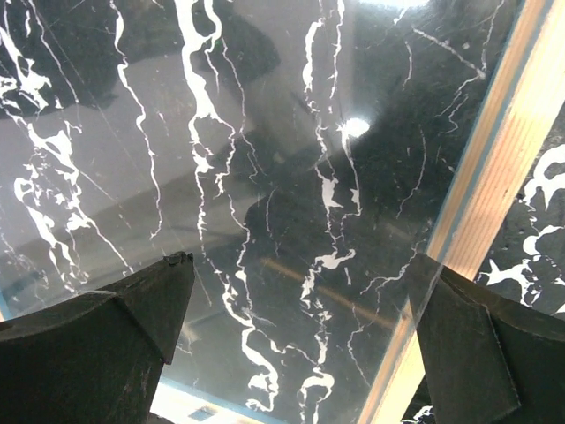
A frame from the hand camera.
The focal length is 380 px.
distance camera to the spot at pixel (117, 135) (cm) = 20
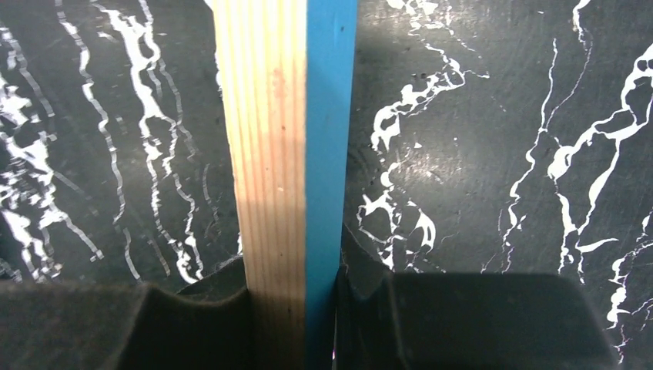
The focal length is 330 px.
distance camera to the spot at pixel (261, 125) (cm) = 6
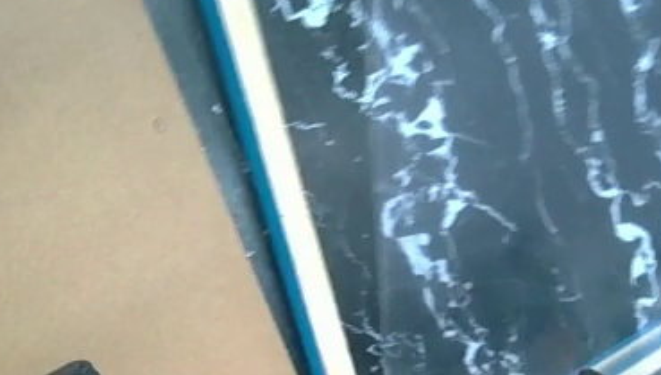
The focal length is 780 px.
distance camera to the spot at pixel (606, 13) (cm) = 46
